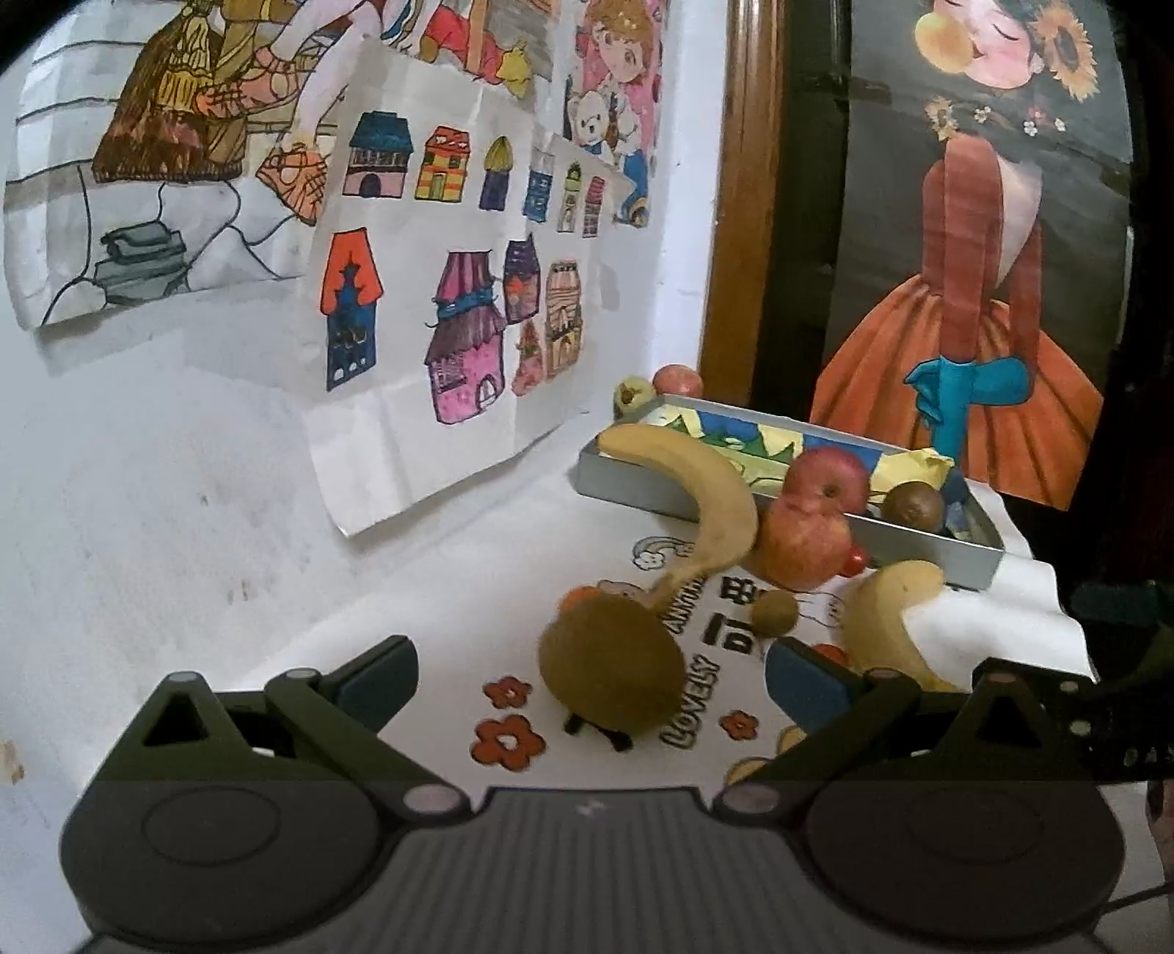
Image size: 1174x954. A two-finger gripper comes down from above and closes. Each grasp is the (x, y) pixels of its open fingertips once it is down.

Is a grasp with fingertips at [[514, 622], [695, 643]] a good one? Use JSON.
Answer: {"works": false, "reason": "slips"}

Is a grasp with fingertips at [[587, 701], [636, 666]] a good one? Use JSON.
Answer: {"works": false, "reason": "too_narrow"}

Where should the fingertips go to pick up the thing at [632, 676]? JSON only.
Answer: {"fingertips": [[514, 667], [706, 694]]}

